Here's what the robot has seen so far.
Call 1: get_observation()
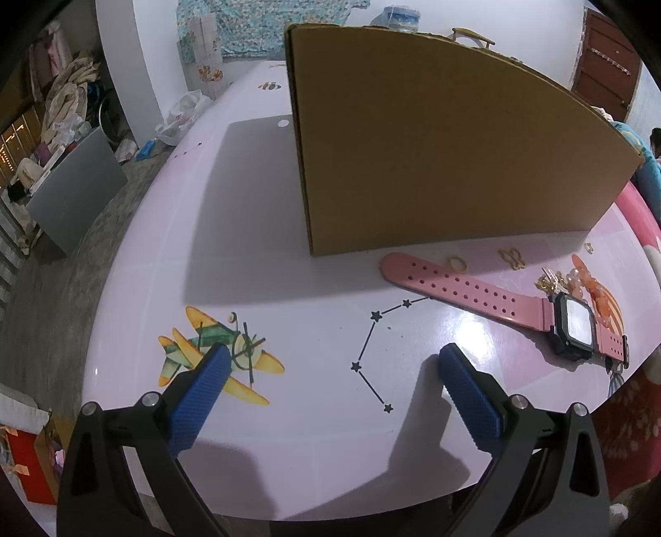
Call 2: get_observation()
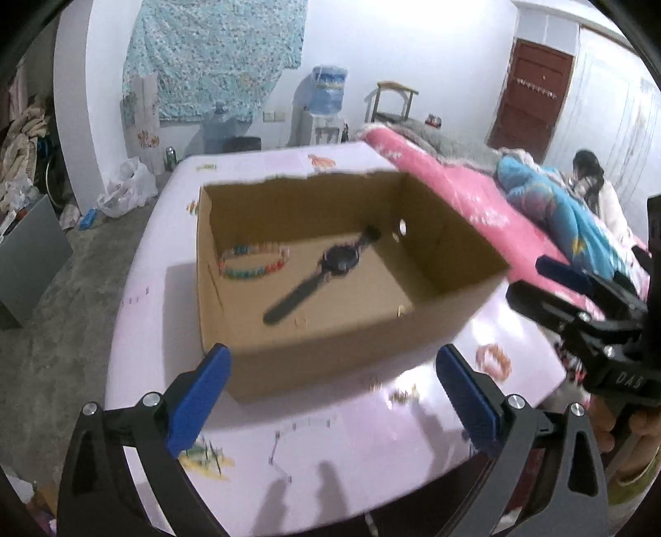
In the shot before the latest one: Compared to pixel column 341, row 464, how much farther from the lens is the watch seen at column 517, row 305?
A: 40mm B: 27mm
B
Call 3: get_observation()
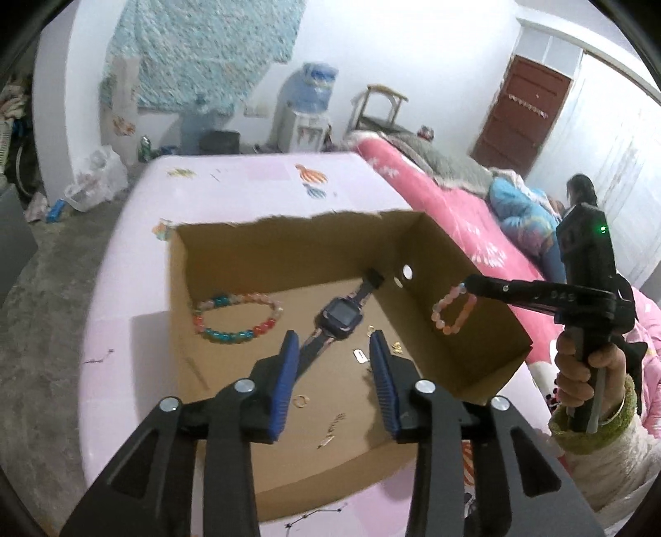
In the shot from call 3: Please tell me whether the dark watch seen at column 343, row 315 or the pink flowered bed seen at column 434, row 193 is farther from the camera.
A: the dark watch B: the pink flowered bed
B
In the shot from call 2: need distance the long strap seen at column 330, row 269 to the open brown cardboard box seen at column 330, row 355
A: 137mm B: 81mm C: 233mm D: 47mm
A
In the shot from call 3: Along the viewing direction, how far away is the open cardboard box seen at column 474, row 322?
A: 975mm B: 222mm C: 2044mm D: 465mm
B
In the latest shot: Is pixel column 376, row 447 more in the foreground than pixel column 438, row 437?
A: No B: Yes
A
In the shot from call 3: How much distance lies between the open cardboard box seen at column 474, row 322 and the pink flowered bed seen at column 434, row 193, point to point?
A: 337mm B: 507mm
A
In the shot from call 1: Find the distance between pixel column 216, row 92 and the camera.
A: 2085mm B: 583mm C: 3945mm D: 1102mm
D
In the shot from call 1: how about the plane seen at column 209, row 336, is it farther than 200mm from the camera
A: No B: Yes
A
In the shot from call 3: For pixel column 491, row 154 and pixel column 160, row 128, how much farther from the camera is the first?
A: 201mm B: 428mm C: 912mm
C
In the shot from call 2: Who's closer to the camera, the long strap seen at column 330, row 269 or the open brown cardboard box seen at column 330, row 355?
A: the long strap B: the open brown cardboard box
B
